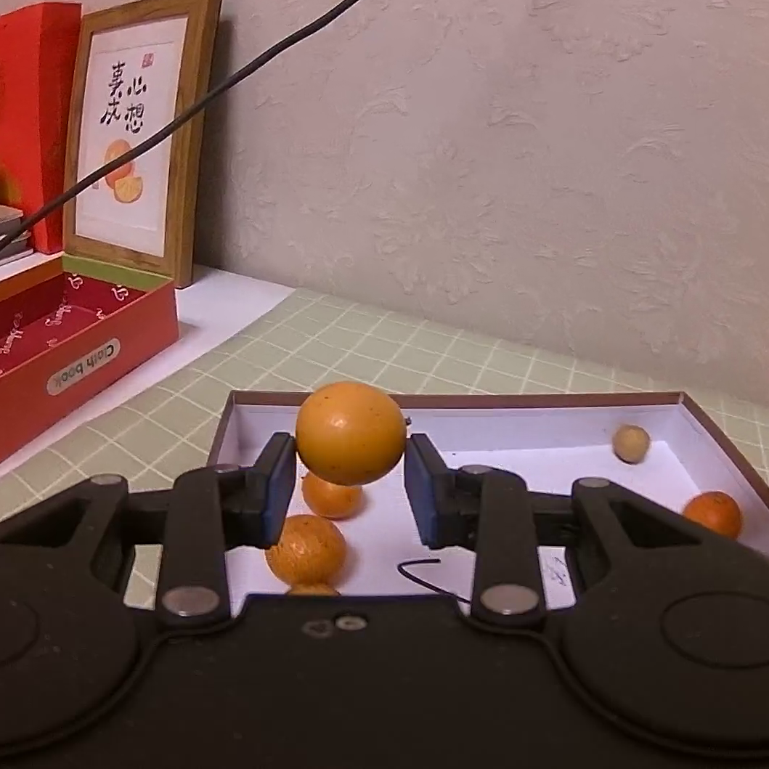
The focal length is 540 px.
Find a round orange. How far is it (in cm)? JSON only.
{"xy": [351, 429], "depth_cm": 14.4}
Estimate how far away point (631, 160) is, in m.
0.42
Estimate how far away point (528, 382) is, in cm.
43.7
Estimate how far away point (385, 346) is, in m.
0.48
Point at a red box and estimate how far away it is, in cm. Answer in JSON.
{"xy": [24, 52], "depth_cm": 58.9}
